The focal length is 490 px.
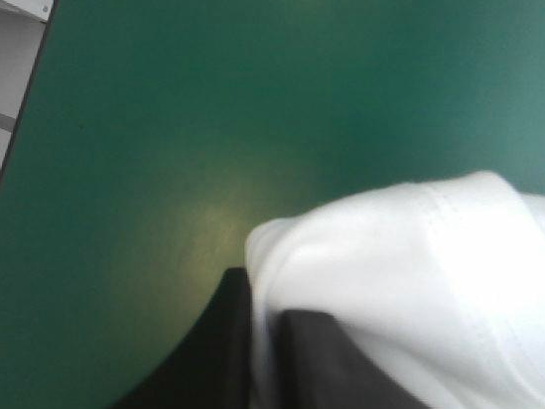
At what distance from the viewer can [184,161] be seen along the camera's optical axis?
19.6 cm

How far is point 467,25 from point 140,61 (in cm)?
12.7

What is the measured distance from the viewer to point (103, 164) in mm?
207

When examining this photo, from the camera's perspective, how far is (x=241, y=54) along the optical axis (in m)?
0.190

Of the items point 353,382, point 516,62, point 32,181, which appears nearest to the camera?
point 353,382

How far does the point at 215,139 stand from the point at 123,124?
0.141 feet

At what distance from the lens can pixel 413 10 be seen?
0.171m

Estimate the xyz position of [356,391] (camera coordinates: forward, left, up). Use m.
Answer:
(0.071, -0.012, -0.026)

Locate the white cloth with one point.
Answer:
(428, 259)

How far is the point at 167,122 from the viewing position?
199mm

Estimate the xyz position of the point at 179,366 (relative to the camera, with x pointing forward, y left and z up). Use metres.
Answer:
(0.077, 0.014, -0.025)

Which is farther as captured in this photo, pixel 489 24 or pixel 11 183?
pixel 11 183

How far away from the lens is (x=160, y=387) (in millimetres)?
71

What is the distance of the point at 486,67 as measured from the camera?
0.537ft

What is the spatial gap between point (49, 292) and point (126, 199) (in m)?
0.054

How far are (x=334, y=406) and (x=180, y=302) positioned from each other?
0.136 meters

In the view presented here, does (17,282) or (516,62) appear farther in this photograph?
(17,282)

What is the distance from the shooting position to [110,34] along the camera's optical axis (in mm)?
207
